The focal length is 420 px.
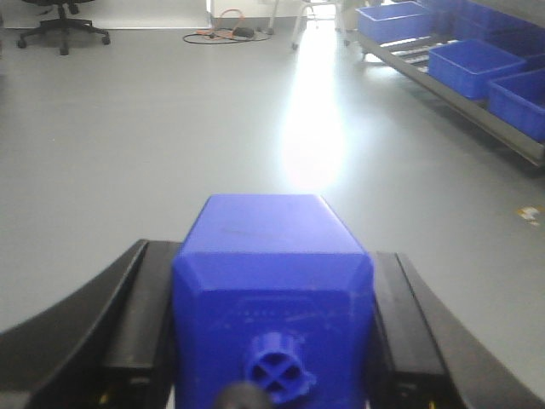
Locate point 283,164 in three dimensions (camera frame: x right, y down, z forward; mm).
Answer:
(95, -98, 1957)

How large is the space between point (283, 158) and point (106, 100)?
3.633 ft

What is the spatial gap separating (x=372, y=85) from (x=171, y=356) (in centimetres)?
289.0

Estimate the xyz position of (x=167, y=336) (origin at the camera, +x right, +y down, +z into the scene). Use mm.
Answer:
(-19, 31, 86)

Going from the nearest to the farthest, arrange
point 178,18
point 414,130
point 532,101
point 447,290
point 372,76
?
point 447,290 → point 532,101 → point 414,130 → point 372,76 → point 178,18

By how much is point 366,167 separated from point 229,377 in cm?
195.7

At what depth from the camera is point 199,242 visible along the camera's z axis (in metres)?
0.09

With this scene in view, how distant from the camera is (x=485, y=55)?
2.22m

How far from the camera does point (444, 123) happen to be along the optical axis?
2.37 meters

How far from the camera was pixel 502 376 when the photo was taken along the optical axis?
2.73 inches

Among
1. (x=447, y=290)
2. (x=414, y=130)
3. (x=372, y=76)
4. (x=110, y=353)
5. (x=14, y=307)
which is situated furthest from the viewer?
(x=372, y=76)

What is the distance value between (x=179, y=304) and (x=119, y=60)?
3.13 m

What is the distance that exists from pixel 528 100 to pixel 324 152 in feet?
2.92

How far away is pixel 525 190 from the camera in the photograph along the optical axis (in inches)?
73.54

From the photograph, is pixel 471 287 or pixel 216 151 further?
pixel 216 151

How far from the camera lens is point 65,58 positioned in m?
2.89

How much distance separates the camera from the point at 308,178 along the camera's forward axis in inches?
73.86

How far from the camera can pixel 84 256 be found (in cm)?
140.5

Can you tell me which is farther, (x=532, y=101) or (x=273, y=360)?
(x=532, y=101)

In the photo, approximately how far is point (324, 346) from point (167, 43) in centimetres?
344.7

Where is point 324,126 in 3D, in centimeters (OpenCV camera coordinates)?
(33.3, -31.8, 228.9)

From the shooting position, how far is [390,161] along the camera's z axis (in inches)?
79.85

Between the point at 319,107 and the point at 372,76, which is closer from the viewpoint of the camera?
the point at 319,107
